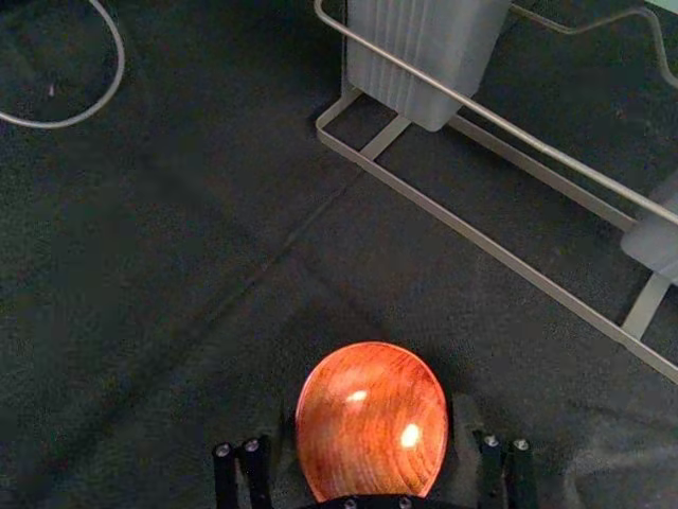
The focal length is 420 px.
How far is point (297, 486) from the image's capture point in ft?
0.579

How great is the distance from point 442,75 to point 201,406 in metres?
0.180

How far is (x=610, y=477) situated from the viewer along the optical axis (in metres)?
0.178

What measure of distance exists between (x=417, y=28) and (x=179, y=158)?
0.156 m

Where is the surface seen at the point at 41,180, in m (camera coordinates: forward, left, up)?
(0.243, 0.174, 0.044)

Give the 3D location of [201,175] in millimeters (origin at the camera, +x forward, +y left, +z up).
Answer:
(244, 80, 47)

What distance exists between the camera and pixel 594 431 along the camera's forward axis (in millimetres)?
186

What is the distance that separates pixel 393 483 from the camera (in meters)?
0.164

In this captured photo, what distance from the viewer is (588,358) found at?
7.81 inches

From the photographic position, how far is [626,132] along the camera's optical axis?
26.2 centimetres

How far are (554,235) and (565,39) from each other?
0.559ft

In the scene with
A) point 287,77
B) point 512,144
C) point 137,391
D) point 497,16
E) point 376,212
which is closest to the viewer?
point 497,16

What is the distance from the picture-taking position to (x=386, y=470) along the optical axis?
16.7 centimetres

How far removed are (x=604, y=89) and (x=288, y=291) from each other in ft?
0.824

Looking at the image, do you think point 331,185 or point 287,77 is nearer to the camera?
point 331,185

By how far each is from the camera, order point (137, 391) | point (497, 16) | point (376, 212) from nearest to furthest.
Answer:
point (497, 16) < point (137, 391) < point (376, 212)

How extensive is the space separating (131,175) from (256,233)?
8.6 cm

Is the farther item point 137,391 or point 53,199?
point 53,199

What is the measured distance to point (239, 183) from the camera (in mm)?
242

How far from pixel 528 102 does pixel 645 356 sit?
0.555 ft

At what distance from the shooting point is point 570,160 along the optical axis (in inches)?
5.98

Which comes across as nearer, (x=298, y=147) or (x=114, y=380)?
(x=114, y=380)

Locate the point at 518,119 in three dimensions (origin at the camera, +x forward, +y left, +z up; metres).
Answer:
(0.266, -0.116, 0.087)
